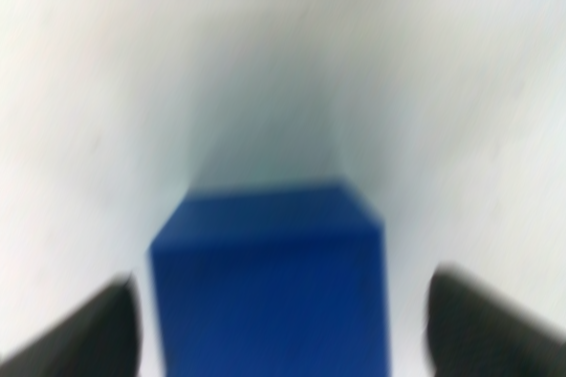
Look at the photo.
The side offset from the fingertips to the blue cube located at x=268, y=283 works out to 3mm left.
